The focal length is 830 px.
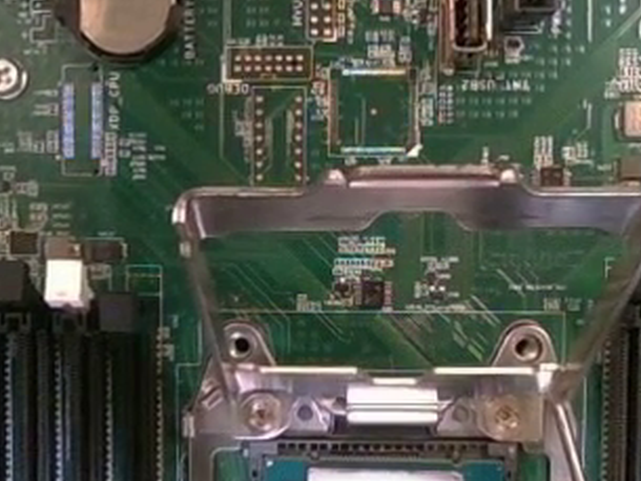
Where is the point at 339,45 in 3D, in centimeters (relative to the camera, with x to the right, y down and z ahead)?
(0.4, -3.8, 16.5)

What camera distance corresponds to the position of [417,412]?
15.6 cm

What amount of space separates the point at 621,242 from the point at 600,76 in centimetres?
3.3

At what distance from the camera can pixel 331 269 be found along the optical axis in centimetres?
16.4

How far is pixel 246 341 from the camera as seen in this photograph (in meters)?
0.163

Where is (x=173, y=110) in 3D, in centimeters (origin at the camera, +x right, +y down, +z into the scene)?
(-2.9, -2.6, 16.5)

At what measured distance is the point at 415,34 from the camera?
0.165 metres

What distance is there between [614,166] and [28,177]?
116 mm

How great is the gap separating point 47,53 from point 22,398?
0.069 m

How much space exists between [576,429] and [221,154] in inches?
3.48

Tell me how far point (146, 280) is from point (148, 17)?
0.166 feet

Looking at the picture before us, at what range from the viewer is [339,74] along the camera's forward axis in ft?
0.542

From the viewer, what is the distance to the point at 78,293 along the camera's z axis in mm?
145

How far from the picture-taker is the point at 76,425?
160mm

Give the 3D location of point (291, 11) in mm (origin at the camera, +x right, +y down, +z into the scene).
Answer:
(-6, -45, 166)

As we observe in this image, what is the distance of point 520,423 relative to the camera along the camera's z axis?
156mm

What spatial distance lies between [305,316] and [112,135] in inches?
2.07

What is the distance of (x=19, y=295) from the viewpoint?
0.145m
